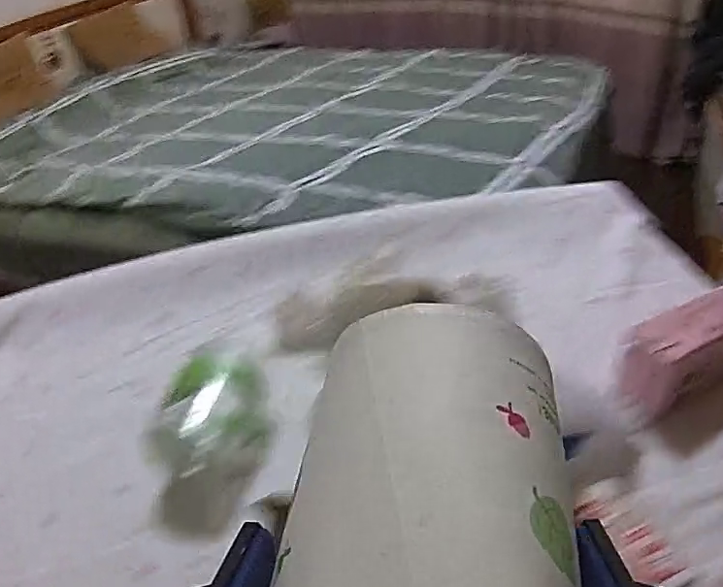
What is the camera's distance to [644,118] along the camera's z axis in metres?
2.689

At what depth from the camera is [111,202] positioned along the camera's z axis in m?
1.230

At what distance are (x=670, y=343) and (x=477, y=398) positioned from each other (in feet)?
0.842

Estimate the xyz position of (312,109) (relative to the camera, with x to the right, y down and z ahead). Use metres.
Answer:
(-0.147, -0.545, 1.698)

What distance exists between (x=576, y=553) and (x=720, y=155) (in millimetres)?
1898

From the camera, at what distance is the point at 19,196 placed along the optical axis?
141.7 centimetres

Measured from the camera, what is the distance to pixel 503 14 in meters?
2.854

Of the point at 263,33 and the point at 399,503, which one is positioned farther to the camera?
the point at 263,33

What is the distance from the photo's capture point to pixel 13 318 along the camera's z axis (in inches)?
18.07

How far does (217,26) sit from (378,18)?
935 mm

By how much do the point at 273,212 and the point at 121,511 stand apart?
792 mm

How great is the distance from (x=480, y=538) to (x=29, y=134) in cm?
214.0

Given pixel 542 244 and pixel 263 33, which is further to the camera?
pixel 263 33

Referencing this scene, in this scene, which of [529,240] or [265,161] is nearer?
[529,240]

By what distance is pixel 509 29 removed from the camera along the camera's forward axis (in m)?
2.874

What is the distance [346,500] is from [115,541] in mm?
246

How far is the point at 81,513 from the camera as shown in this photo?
0.994 ft

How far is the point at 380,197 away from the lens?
41.72 inches

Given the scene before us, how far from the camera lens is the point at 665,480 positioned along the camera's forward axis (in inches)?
11.43

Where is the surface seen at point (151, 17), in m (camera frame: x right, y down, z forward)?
(-1.074, -1.435, 2.691)

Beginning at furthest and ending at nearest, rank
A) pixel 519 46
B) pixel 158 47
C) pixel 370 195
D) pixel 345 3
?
pixel 345 3, pixel 519 46, pixel 158 47, pixel 370 195

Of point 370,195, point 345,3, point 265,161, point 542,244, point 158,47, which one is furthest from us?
point 345,3

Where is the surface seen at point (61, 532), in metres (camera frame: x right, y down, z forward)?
(-0.176, 0.129, 0.292)
